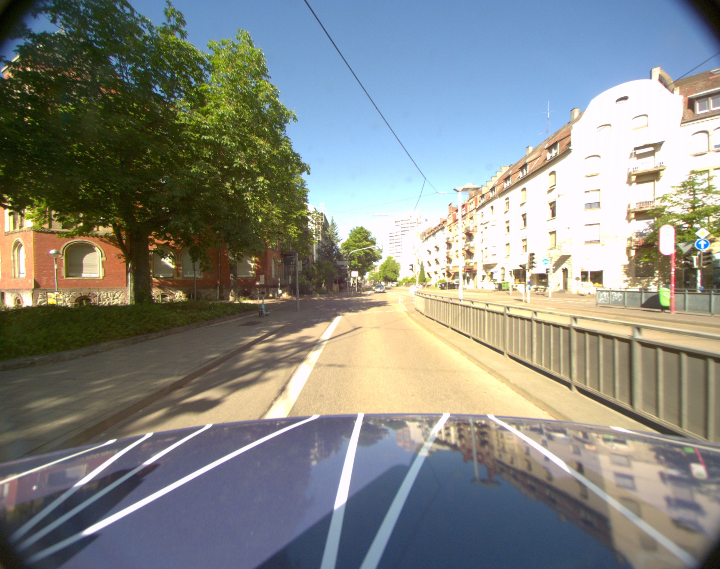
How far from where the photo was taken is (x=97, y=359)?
5277 mm

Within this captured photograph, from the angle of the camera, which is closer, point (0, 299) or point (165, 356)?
point (165, 356)

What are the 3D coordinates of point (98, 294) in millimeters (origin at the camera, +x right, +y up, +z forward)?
(-19283, -528, 18515)

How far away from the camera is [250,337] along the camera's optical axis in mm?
7989

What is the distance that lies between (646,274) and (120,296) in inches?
1797

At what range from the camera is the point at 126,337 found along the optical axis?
611cm

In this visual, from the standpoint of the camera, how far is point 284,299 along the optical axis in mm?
24243

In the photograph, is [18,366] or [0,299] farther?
[0,299]

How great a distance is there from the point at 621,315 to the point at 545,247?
2398 centimetres

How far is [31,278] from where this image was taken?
16.7m

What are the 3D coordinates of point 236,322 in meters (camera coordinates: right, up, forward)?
(-5.42, -1.53, 10.94)

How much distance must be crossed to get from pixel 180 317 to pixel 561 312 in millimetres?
16676

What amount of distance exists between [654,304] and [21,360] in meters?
19.1

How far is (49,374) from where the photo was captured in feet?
14.7

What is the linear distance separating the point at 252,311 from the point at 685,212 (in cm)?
3620

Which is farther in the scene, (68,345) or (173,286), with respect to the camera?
(173,286)

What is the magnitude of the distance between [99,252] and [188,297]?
655 cm

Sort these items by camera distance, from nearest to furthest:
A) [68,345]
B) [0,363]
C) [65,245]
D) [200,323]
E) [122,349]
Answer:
[0,363] < [68,345] < [122,349] < [200,323] < [65,245]

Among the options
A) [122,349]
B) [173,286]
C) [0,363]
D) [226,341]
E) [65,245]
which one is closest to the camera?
[0,363]

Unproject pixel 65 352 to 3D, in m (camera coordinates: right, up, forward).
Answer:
(-5.82, -1.29, 4.96)

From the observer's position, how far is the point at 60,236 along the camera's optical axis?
17.2 metres

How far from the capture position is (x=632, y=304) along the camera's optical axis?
11.4 m

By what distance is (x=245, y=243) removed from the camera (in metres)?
9.42
